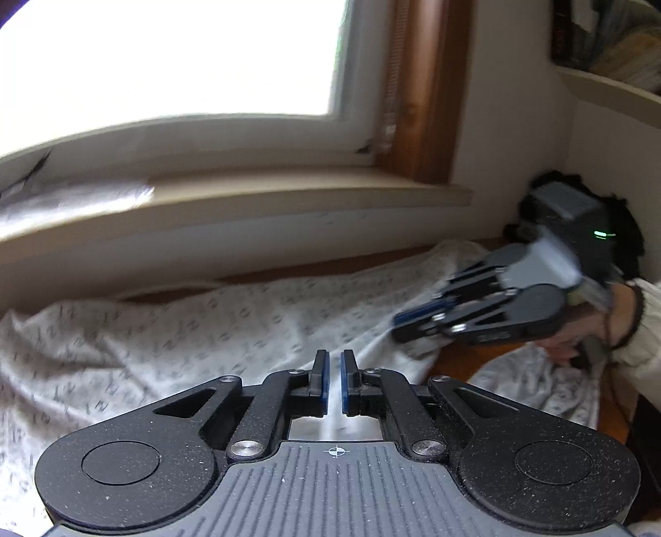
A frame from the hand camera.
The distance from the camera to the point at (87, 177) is 0.270 metres.
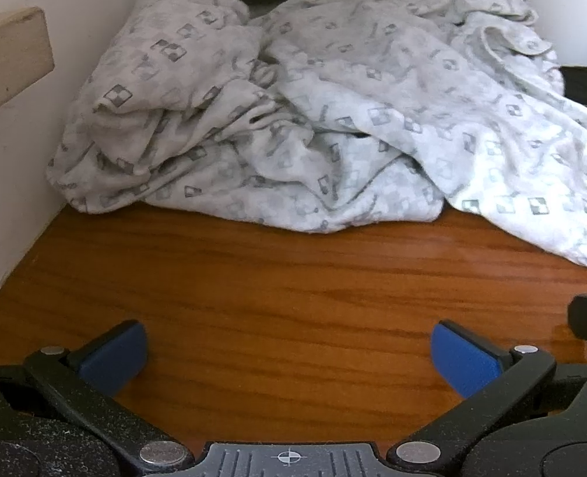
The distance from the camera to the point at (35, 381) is 0.080 metres.
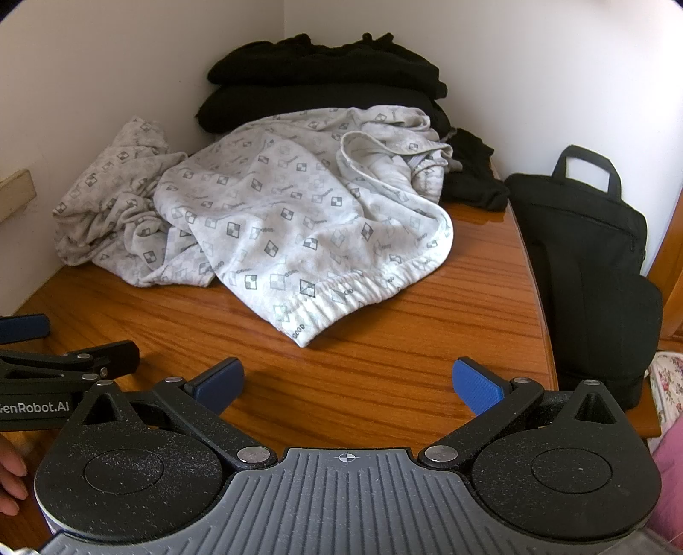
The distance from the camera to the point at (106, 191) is 0.216 metres.
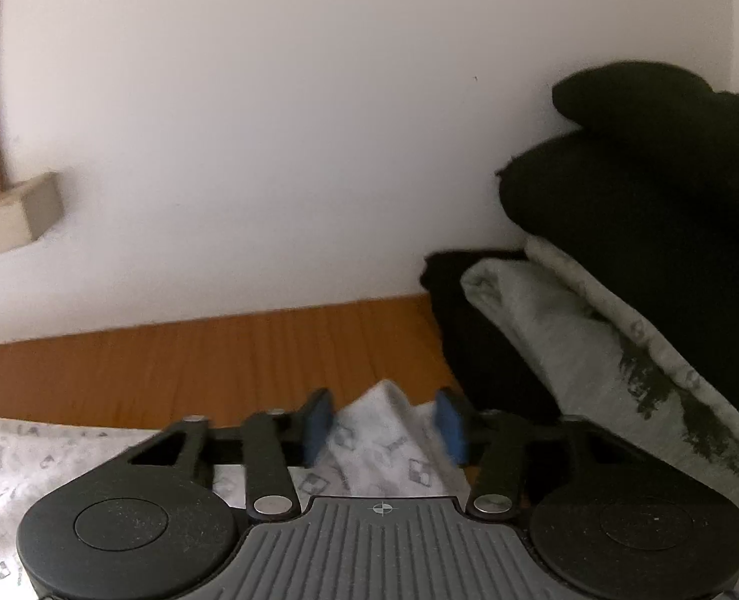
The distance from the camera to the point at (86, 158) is 0.149 metres.
